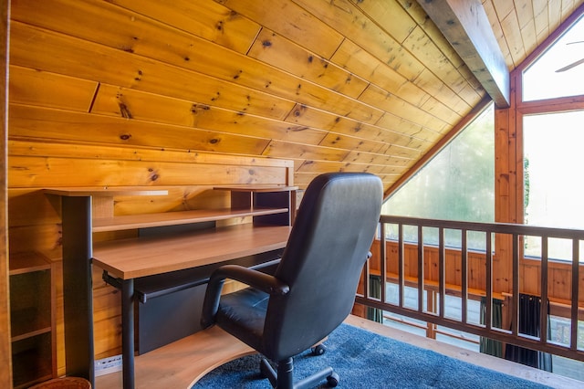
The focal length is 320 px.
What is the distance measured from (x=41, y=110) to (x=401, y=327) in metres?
4.72

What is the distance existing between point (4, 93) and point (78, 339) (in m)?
1.14

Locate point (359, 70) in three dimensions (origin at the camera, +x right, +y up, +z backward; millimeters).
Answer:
(444, 807, -2084)

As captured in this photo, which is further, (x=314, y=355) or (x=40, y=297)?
(x=314, y=355)

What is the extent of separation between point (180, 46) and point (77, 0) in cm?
38

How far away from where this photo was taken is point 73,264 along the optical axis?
1.34 m

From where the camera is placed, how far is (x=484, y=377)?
66.8 inches

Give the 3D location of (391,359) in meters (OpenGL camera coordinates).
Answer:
(0.58, -0.97, -1.88)

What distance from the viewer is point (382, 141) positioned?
324 centimetres

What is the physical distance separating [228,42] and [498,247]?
3918 mm

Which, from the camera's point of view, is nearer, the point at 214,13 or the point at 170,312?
the point at 214,13

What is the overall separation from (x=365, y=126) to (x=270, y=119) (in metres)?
1.06

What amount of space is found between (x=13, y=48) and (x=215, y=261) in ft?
3.26

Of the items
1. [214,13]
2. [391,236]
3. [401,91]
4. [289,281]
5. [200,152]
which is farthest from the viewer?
[391,236]

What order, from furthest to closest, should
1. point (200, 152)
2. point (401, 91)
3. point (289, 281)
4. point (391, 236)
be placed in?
point (391, 236) → point (401, 91) → point (200, 152) → point (289, 281)

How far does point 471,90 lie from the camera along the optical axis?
3.28 m

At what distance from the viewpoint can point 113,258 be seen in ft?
4.14

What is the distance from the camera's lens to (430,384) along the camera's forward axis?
64.6 inches

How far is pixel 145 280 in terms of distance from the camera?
135 cm

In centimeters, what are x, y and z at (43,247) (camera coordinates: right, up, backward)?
(-112, -24, -144)

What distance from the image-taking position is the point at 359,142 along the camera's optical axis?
3033 mm

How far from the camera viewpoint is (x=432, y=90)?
2840 mm

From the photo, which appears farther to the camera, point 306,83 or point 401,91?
point 401,91
